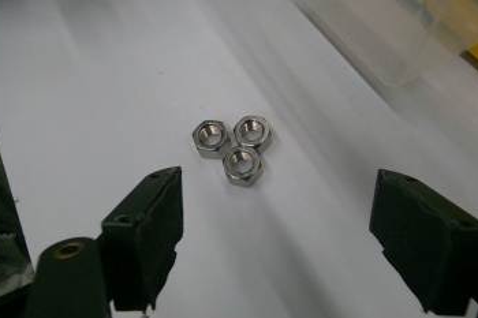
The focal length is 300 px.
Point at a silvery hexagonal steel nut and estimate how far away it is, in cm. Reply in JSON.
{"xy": [213, 142], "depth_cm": 19.1}
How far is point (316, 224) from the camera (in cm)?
16.4
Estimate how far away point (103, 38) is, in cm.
24.2
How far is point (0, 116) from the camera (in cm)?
21.9
